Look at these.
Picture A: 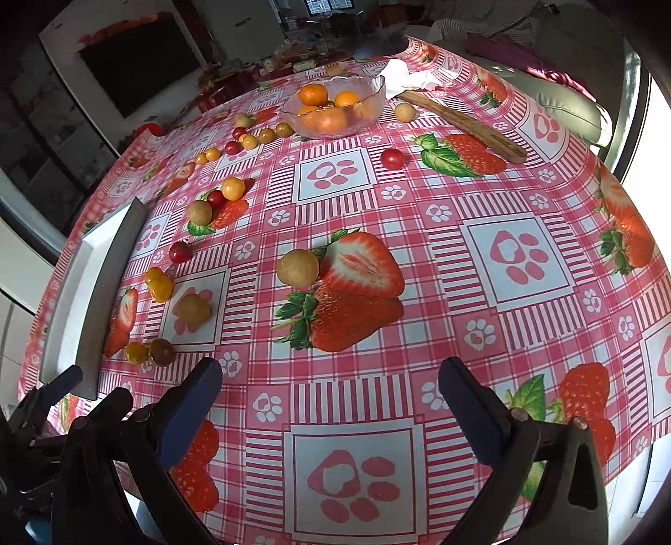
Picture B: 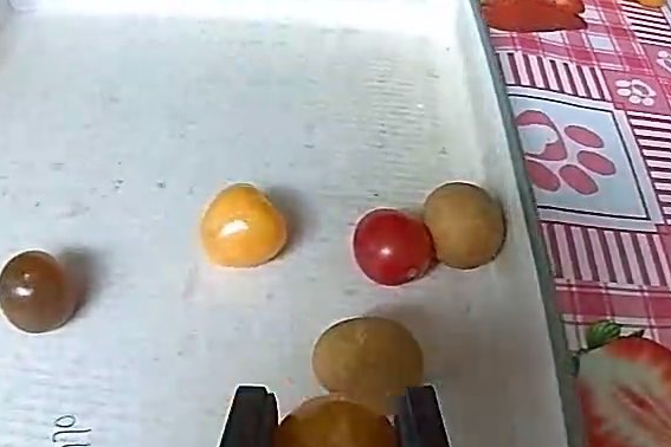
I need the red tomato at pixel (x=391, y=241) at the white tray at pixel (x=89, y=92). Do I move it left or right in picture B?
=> Left
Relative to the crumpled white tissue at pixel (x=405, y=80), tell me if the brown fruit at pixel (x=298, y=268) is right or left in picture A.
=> Left
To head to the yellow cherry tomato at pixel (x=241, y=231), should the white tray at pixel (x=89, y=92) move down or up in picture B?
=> Down
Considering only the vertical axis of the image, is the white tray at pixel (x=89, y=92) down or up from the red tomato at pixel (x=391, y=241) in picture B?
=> Up
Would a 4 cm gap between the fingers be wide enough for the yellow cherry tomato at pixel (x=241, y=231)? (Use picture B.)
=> Yes
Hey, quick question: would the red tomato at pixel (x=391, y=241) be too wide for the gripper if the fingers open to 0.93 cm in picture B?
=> Yes
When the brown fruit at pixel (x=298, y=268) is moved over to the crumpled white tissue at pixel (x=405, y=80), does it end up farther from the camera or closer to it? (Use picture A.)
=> Farther
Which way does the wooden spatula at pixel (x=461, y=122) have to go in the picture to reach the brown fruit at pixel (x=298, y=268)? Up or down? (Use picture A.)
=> Down
